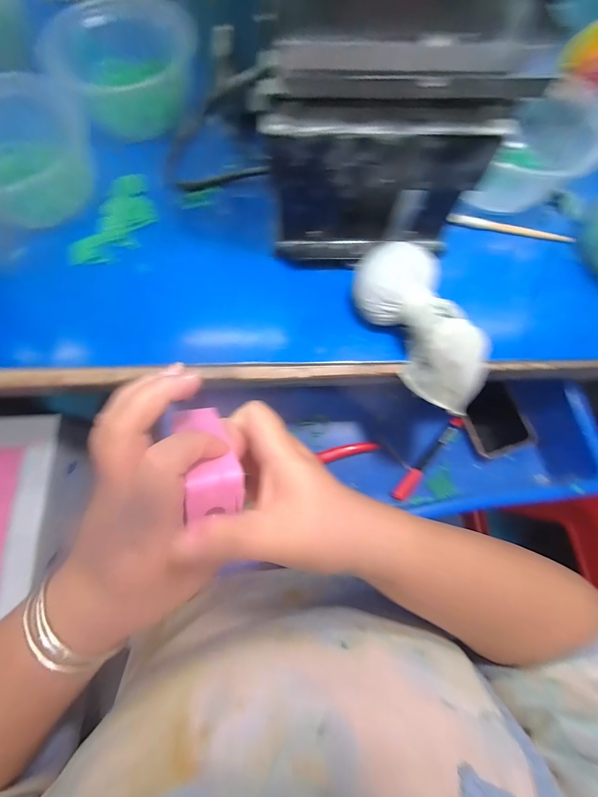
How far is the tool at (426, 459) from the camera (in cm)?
36.8
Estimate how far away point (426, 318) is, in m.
0.227
